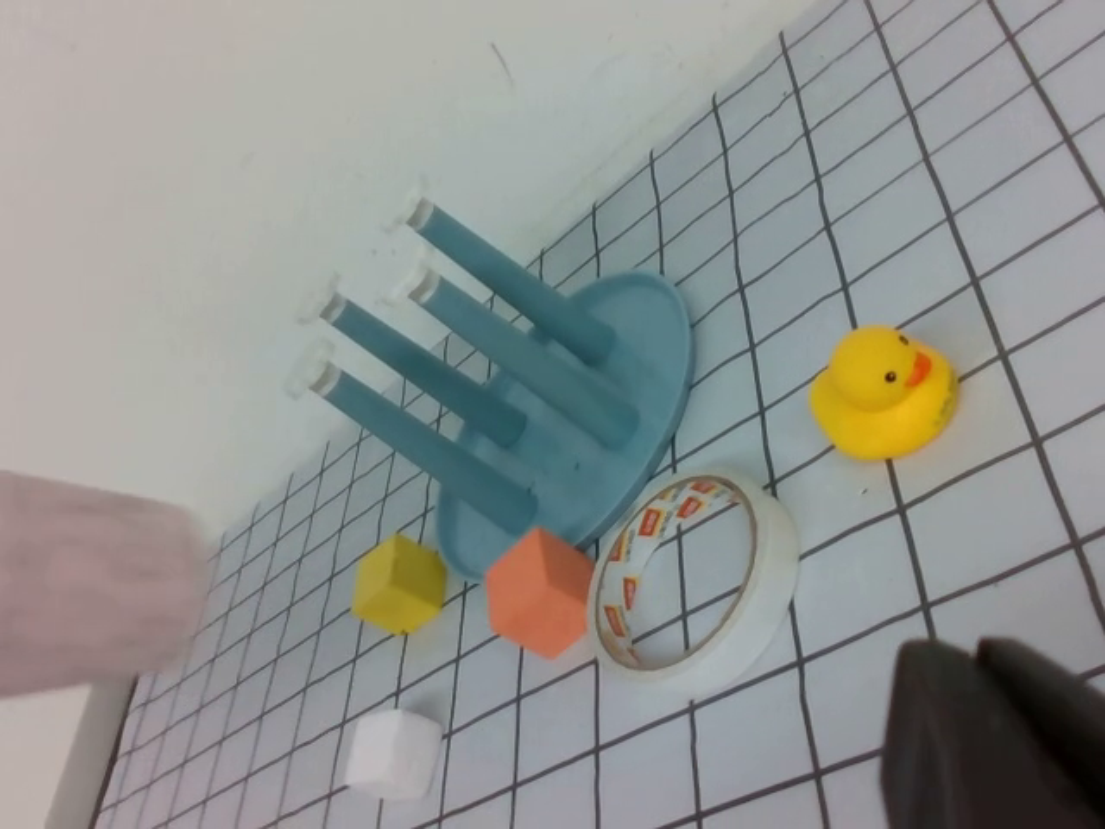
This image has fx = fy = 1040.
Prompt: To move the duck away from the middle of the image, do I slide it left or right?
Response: right

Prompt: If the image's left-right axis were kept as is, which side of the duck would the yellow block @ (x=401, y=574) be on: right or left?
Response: left

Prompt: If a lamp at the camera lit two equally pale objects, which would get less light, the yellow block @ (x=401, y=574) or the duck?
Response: the yellow block

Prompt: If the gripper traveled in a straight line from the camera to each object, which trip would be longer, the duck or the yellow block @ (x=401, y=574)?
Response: the yellow block

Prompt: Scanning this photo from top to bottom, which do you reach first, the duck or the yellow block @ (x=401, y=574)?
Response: the duck

